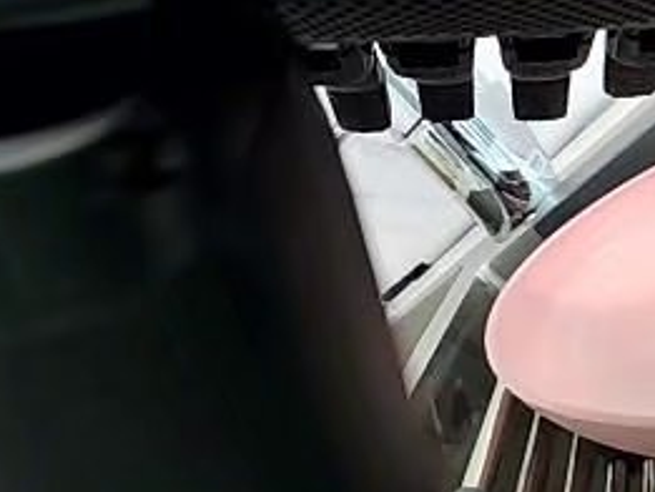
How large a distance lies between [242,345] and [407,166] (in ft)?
1.603

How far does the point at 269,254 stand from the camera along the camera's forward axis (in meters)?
0.056

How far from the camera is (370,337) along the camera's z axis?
64 millimetres

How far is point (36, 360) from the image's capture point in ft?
0.175

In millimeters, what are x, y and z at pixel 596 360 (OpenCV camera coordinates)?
(70, 30, 190)

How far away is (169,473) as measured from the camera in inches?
2.18

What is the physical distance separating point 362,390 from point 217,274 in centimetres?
1.5

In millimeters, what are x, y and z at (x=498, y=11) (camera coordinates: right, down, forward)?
(18, -25, 78)

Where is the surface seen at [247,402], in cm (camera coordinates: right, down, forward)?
(-0.5, 1.1, 5.5)

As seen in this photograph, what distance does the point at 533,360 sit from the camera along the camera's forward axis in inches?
7.76

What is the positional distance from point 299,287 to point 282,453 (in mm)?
12

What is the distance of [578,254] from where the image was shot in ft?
0.812

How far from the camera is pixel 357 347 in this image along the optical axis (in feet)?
0.203

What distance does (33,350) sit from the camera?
2.08 inches

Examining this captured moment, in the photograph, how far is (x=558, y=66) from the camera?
0.140m

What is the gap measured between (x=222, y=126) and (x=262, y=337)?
15mm
